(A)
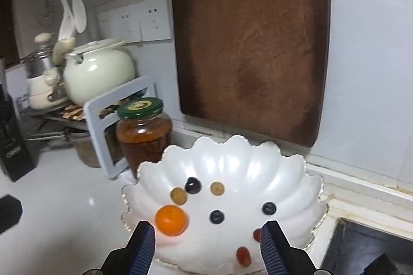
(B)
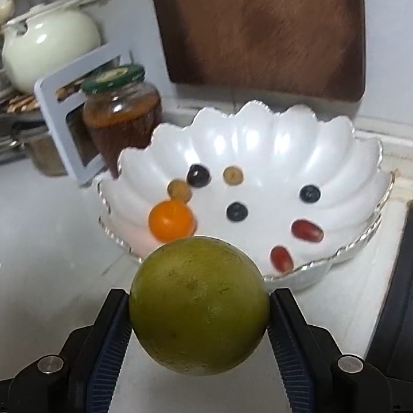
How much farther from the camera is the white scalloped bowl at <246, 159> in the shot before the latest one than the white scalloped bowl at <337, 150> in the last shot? 7.5 centimetres.
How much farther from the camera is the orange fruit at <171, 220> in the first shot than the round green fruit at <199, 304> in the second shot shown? 23.7 centimetres.
